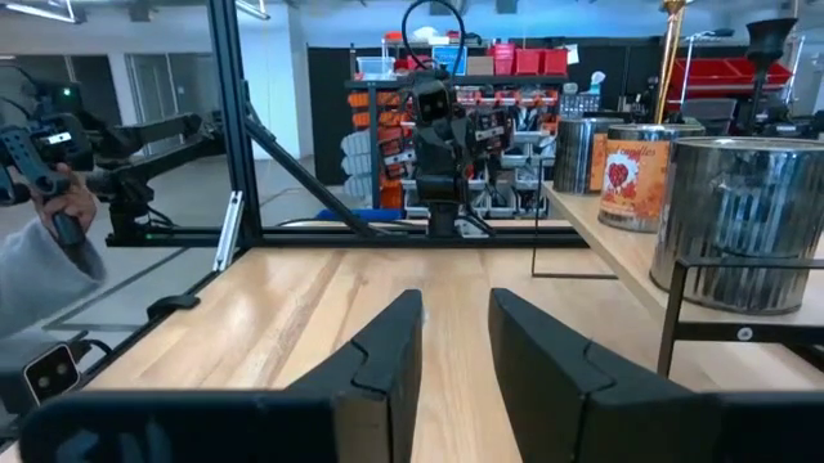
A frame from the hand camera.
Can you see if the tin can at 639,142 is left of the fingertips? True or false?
false
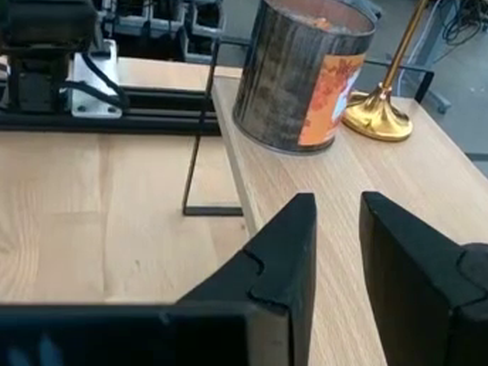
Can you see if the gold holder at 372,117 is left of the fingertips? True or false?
false
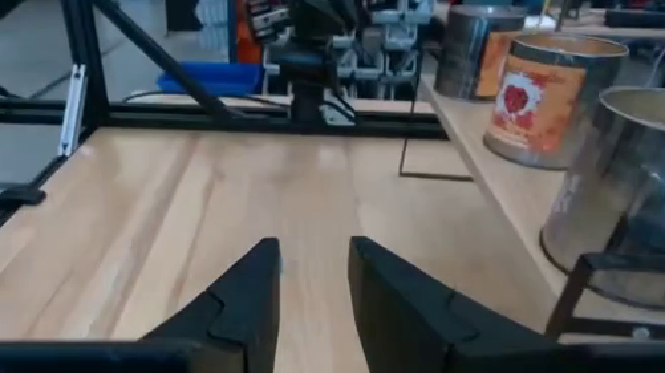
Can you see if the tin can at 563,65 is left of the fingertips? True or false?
false
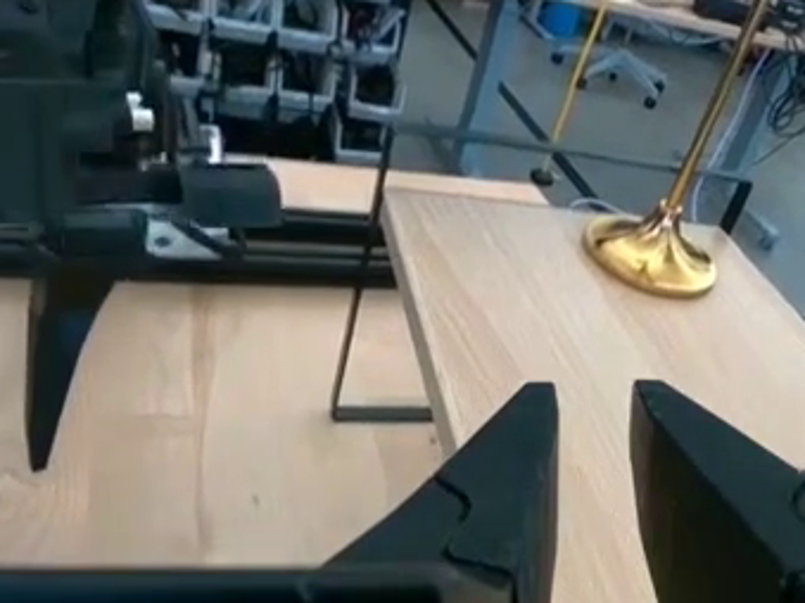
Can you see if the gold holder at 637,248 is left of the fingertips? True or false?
false
